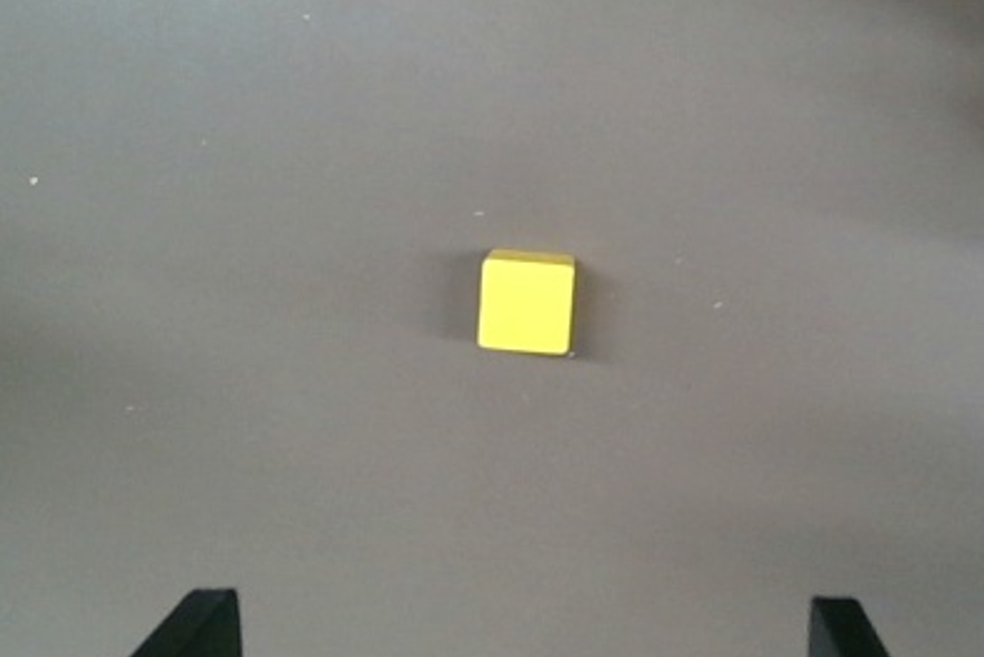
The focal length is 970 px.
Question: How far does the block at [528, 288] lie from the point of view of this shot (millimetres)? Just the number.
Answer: 524

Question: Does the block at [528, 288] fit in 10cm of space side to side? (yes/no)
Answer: yes

